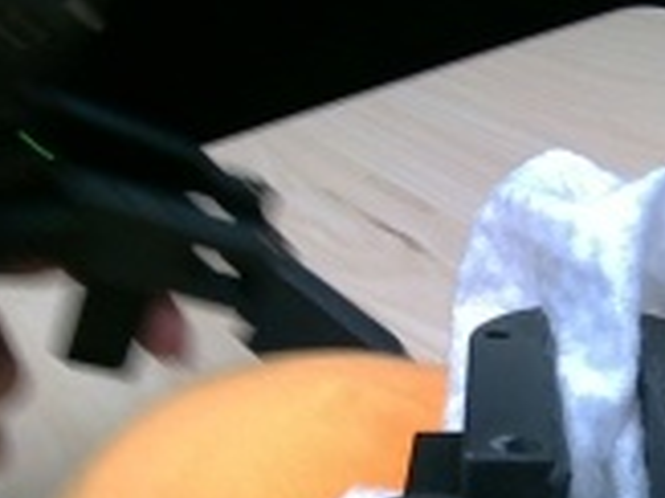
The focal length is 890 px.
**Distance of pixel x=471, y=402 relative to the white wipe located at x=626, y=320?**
~2.1 cm.

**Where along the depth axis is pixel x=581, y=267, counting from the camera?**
~9.8 cm.

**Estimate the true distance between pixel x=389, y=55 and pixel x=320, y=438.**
~83.3 cm.

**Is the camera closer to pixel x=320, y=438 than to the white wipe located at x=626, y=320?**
Nope.

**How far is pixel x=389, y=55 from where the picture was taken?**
~93.5 cm.

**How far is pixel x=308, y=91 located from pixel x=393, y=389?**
~76.1 cm.

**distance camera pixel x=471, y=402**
~8.1 cm.

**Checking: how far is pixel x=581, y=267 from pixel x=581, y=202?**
~1.5 cm.

